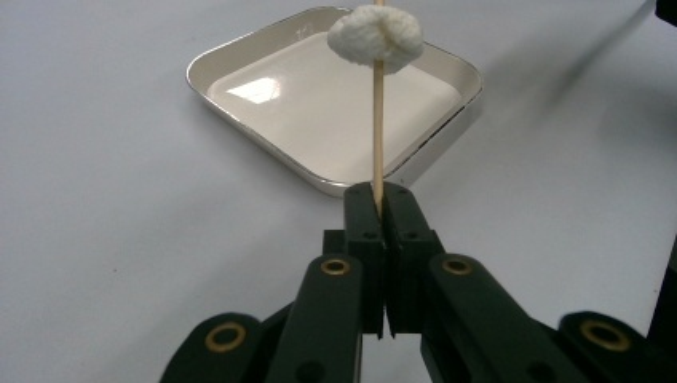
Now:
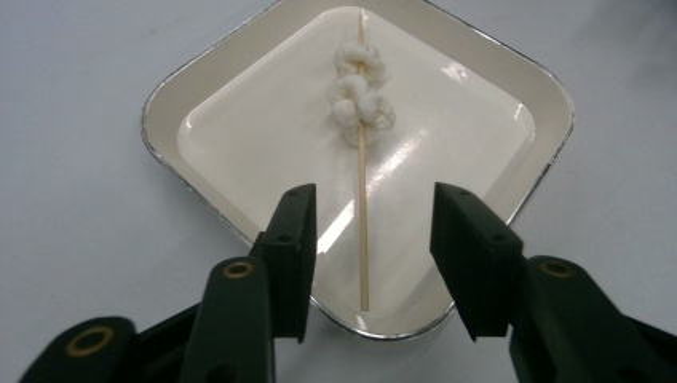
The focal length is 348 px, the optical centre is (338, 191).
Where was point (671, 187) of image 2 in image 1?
[555, 135]
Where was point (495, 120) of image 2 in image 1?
[433, 94]
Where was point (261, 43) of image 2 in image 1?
[271, 44]
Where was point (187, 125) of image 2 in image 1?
[216, 86]
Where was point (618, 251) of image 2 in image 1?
[518, 167]
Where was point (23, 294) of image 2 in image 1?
[92, 170]
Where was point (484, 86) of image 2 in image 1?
[426, 76]
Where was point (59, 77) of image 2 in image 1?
[128, 59]
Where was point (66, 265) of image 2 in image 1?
[124, 156]
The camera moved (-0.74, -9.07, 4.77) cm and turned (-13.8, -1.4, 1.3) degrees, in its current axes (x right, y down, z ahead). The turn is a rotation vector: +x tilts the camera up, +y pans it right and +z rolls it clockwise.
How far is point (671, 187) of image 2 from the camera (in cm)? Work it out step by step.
In image 1: (555, 135)
Lens distortion: small
Without the rotation = (555, 135) rotated by (13.8, 1.4, -1.3) degrees = (581, 36)
Parallax in y = 36 − 187 = -151 px
Pixels from centre = 36 − 191 = -155 px
Depth = (focal length × move down − pixels from centre × move ahead) / parallax = (348 × (-9.07) − (-155) × 4.77) / (-151) = (-3156.36 − (-739.35)) / (-151) = -2417.01 / (-151) = 16.0 cm
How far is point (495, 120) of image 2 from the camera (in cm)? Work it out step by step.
In image 1: (433, 94)
Lens distortion: small
Without the rotation = (433, 94) rotated by (13.8, 1.4, -1.3) degrees = (449, -9)
Parallax in y = -9 − 120 = -129 px
Pixels from centre = -9 − 191 = -200 px
Depth = (focal length × move down − pixels from centre × move ahead) / parallax = (348 × (-9.07) − (-200) × 4.77) / (-129) = (-3156.36 − (-954)) / (-129) = -2202.36 / (-129) = 17.1 cm
